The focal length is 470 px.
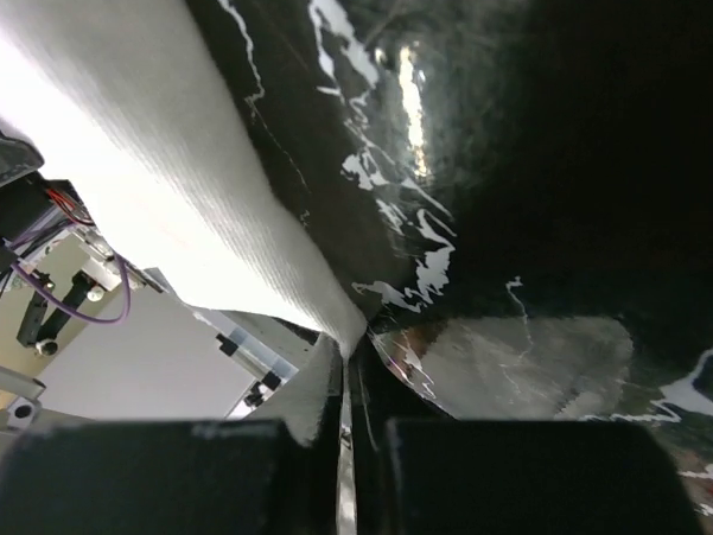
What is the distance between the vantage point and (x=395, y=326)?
120mm

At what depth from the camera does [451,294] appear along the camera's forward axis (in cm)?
8.3

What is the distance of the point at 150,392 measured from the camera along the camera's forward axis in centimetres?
215.3

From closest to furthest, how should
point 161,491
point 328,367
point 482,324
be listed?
point 161,491 < point 482,324 < point 328,367

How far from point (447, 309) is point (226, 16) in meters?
0.060

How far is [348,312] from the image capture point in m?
0.119

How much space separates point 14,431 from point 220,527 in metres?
1.012

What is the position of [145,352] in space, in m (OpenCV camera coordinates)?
(-1.031, 0.417, 2.242)

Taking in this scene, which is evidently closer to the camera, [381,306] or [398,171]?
[398,171]

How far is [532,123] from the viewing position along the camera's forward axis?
42mm

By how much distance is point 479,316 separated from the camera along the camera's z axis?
83 millimetres

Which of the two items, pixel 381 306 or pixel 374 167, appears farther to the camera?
pixel 381 306

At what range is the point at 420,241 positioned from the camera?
0.074m

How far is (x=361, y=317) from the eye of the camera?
126 millimetres

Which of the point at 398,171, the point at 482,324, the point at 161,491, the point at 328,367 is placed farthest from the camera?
the point at 328,367

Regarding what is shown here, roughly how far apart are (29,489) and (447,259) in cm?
5.8

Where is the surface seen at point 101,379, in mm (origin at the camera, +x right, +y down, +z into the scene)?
(-1224, 535, 2193)

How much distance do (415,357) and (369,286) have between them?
0.035 m

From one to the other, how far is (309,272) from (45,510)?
0.077 metres

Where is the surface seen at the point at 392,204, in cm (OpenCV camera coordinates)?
(0.5, -0.9, 7.0)

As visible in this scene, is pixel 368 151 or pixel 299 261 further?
pixel 299 261

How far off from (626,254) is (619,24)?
0.96 inches

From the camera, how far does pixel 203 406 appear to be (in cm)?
212.3
